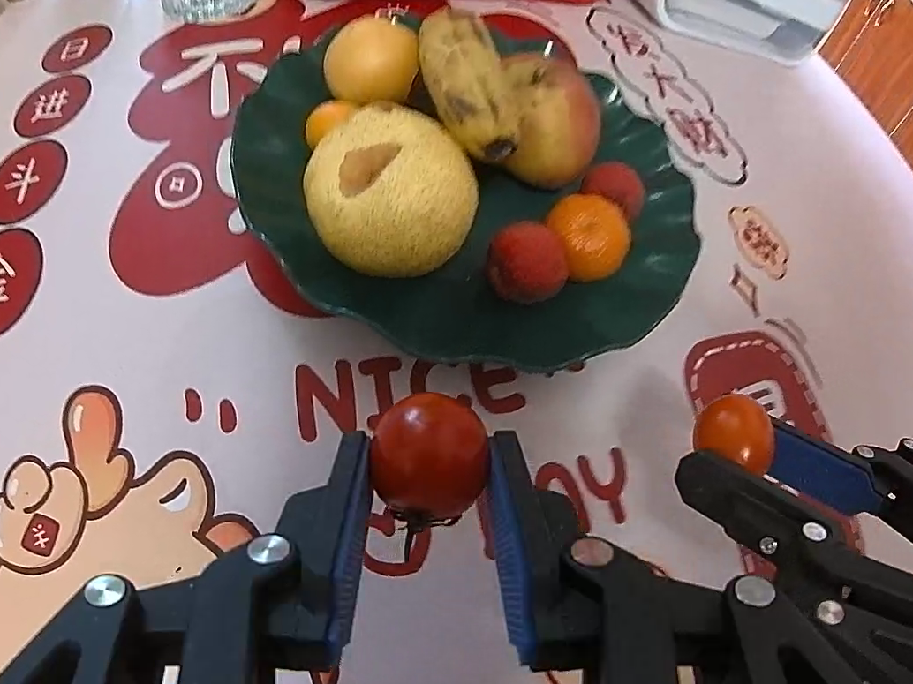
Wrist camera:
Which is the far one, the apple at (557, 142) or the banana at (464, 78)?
apple
